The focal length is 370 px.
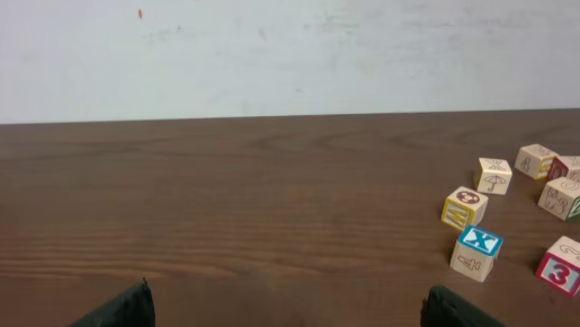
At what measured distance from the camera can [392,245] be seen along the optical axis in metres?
0.34

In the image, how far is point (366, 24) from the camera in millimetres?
541

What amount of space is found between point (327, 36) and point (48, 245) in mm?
443

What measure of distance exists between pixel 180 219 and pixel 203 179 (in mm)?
76

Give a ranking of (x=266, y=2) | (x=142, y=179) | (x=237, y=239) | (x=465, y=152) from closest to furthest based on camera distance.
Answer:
(x=237, y=239) → (x=142, y=179) → (x=465, y=152) → (x=266, y=2)

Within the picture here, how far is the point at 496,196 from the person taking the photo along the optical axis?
403 mm

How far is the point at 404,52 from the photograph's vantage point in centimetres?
56.2

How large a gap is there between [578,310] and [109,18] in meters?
0.64

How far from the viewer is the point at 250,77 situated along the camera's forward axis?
0.58 metres

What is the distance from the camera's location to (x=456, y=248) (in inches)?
12.05

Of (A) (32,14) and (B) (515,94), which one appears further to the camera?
(B) (515,94)

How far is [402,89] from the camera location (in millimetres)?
589

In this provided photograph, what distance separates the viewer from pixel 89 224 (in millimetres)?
382

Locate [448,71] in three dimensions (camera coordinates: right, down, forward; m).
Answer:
(0.248, -0.143, 0.576)

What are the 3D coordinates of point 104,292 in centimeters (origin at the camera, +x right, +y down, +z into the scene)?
(-15.6, 10.9, 30.2)

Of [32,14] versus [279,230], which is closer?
[279,230]

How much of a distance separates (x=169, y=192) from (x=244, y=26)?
271 millimetres

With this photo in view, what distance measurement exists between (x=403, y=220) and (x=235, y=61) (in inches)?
13.83

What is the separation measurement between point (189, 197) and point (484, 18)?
48.8cm

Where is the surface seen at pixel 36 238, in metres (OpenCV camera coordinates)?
(-0.257, 0.076, 0.364)

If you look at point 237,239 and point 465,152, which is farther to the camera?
point 465,152

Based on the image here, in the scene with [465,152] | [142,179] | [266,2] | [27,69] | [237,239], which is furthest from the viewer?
[27,69]

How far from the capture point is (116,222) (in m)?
0.38
